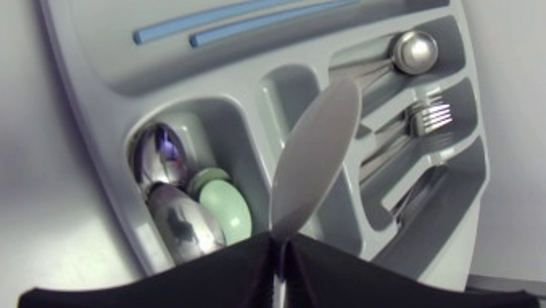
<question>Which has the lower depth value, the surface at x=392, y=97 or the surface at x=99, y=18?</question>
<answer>surface at x=99, y=18</answer>
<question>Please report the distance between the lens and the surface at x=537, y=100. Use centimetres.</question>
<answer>51</answer>
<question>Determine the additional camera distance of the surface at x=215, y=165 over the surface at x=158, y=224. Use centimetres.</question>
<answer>3</answer>
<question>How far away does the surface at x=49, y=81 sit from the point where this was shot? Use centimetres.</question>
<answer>14</answer>
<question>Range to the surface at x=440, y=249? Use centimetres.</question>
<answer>29</answer>
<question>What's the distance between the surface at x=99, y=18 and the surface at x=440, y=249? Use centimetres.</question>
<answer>31</answer>
